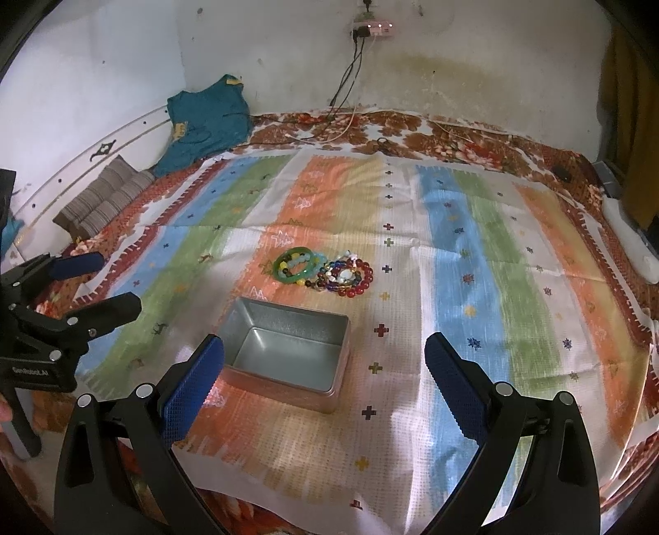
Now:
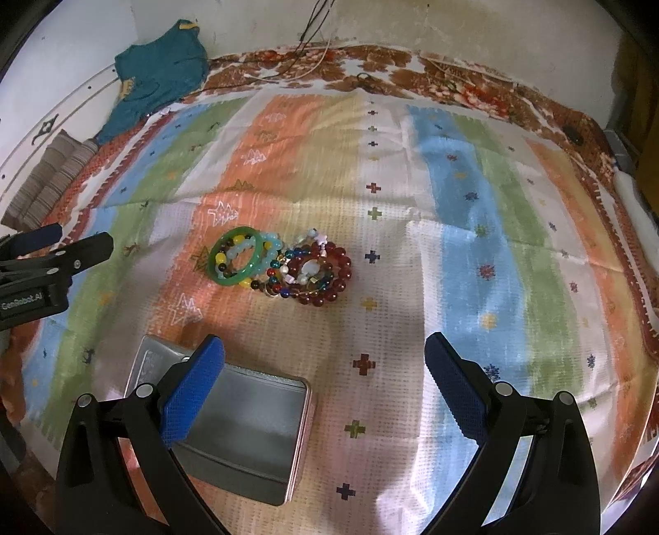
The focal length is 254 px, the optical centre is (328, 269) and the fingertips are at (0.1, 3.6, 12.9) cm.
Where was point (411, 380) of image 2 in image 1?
[413, 341]
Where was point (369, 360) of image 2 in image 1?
[384, 327]
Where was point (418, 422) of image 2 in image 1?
[419, 364]
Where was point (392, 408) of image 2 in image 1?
[400, 356]
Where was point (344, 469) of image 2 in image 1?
[368, 396]
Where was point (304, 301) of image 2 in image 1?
[341, 293]
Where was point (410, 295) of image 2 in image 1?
[412, 292]
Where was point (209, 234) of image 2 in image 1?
[272, 252]
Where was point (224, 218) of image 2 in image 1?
[283, 242]
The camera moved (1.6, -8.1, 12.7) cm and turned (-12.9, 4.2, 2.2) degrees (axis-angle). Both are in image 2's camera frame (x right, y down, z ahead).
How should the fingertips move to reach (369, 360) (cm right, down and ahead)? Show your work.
In image 1: (384, 327)
Lens distortion: small
Corrected for the turn = (384, 327) rotated by (12.9, -4.2, -2.2) degrees = (365, 267)
Parallax in y = 267 - 360 = -93 px
Pixels from centre = 267 - 269 = -2 px
Depth = (focal length × move down - pixels from centre × move ahead) / parallax = (254 × (-8.1) - (-2) × 12.7) / (-93) = (-2057.4 - (-25.4)) / (-93) = -2032 / (-93) = 21.8 cm
Right of the camera ≈ 3.7 cm
Down from the camera ≈ 8.3 cm
Offset = (right, down, depth) - fingertips = (3.7, 8.3, 21.8) - (0.1, 3.6, 12.9) = (3.6, 4.7, 8.9) cm
Between the fingers? no
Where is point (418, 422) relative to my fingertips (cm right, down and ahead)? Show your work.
In image 1: (419, 364)
Lens distortion: too large to triangulate
Depth ≈ 17.2 cm
Right of the camera ≈ 7.4 cm
Down from the camera ≈ 12.6 cm
Offset = (right, down, depth) - fingertips = (7.4, 12.6, 17.2) - (0.1, 3.6, 12.9) = (7.3, 9.0, 4.3) cm
Between the fingers? no
